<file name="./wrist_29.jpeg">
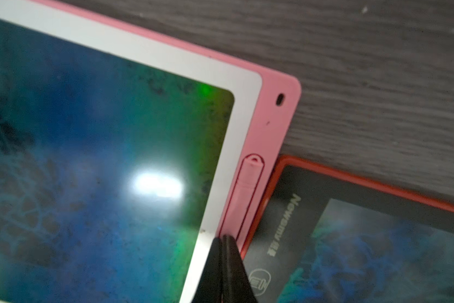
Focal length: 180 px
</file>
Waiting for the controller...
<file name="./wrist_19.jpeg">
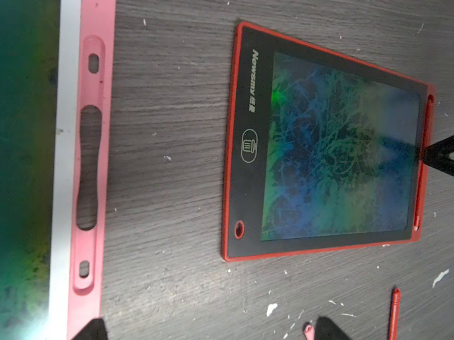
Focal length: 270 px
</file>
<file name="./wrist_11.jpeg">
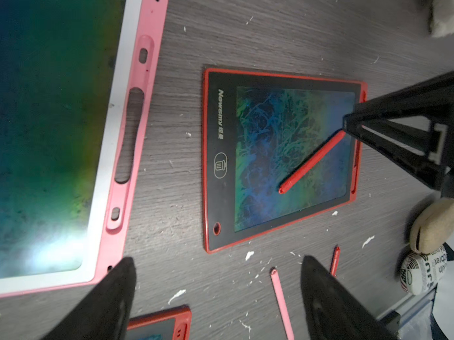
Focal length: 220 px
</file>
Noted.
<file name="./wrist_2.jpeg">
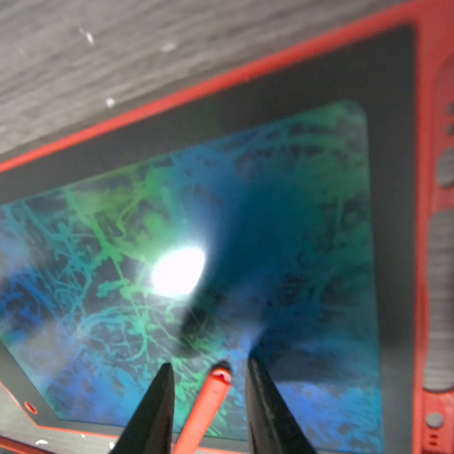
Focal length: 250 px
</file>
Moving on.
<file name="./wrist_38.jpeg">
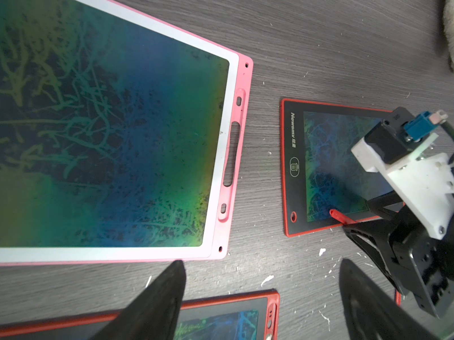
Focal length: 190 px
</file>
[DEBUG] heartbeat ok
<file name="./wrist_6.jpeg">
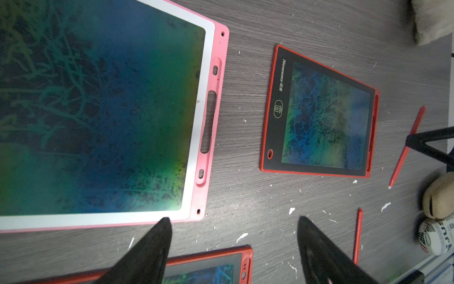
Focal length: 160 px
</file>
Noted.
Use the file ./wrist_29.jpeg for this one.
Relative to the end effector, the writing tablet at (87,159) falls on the left.
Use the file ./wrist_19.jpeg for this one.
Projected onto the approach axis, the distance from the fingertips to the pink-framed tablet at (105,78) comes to 82 mm.
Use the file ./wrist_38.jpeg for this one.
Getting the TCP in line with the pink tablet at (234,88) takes 21 mm to the left and 67 mm up.
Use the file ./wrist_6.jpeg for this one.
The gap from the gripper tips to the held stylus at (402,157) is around 398 mm.
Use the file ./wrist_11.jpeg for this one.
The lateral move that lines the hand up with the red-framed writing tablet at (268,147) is 53 mm to the right.
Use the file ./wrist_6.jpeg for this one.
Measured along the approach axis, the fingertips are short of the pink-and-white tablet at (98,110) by 59 mm.
